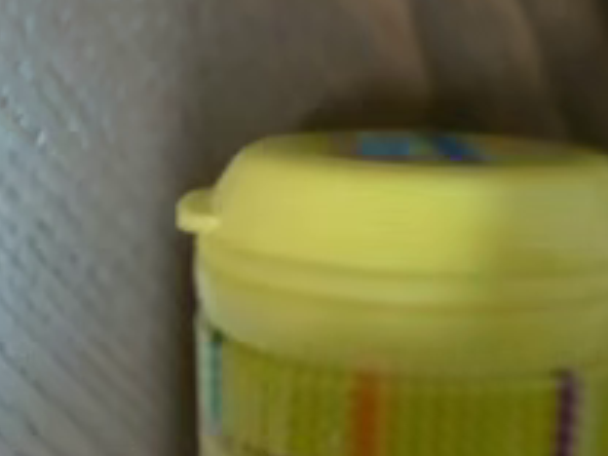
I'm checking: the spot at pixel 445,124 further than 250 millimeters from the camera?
no
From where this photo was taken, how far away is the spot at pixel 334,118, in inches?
5.8 inches
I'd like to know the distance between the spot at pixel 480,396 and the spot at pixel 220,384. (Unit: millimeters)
31 millimeters
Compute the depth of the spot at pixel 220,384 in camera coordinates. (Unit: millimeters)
112 millimeters
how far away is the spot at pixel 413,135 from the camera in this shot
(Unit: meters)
0.138 meters
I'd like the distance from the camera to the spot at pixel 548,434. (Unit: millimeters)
100 millimeters
